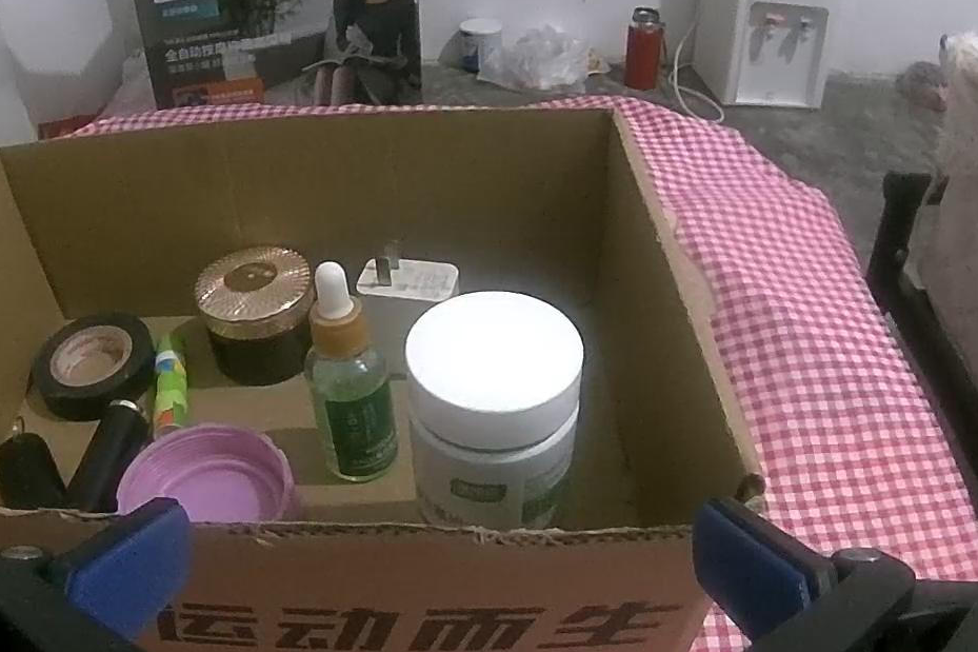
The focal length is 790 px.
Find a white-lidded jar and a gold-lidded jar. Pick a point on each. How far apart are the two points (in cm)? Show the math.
White-lidded jar: at (494, 367), depth ≈ 21.3 cm
Gold-lidded jar: at (254, 296), depth ≈ 34.1 cm
Difference in the image plane ≈ 10.0 cm
Depth difference = 34.1 − 21.3 = 12.8 cm
Total distance = √(difference in the image plane² + depth difference²) = √(10.0² + 12.8²) = 16.2 cm
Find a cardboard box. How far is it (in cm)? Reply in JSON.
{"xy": [541, 201], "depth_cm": 35.7}
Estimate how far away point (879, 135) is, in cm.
154.7
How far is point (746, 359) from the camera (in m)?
0.36
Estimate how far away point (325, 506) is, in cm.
30.3
